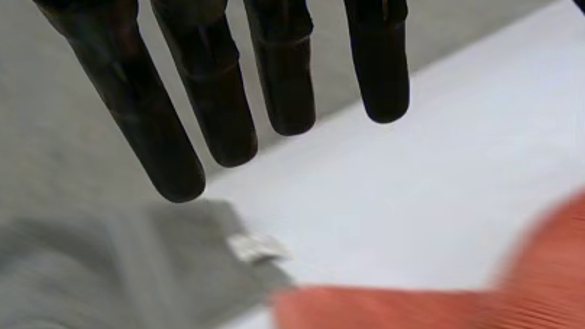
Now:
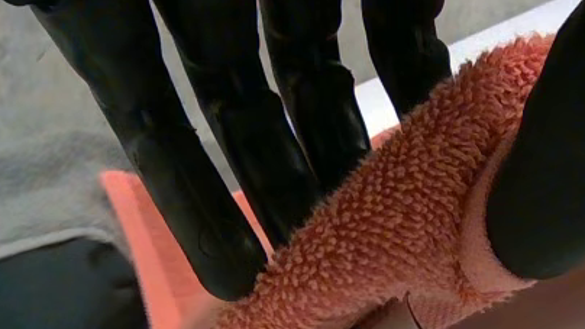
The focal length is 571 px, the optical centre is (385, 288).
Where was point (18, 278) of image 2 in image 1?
out of view
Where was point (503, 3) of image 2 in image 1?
[431, 44]
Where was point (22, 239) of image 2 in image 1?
out of view
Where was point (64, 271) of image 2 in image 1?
out of view
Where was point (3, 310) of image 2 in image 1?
out of view
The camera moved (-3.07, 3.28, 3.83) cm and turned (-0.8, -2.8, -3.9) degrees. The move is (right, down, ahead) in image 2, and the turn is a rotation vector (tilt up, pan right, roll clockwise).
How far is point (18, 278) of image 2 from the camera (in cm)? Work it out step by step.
Same point in image 1: out of view, so can't triangulate
Estimated depth ≈ 24.9 cm
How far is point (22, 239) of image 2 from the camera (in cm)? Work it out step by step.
Same point in image 1: out of view, so can't triangulate
Estimated depth ≈ 26.5 cm
